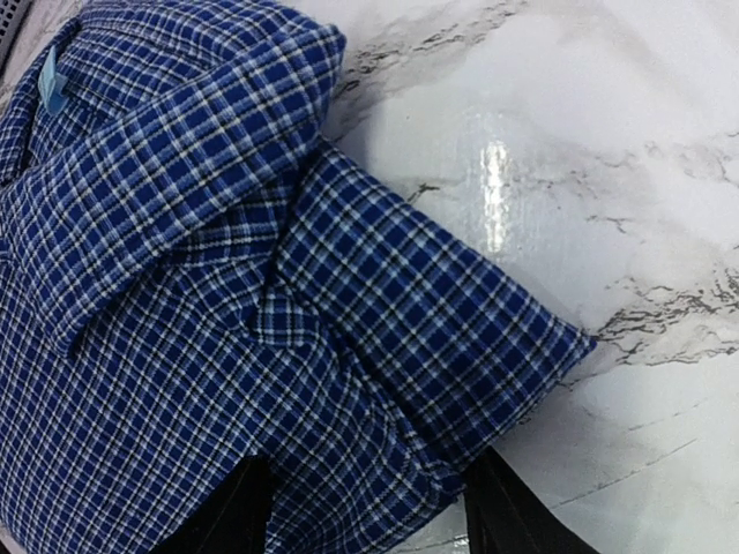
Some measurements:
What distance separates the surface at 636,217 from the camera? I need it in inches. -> 3.3 in
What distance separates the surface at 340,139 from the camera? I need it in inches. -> 4.5 in
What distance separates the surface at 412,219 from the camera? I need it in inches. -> 3.6 in
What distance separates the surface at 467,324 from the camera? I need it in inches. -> 3.3 in
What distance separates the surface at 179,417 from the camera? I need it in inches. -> 4.1 in
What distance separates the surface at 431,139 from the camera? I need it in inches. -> 4.1 in
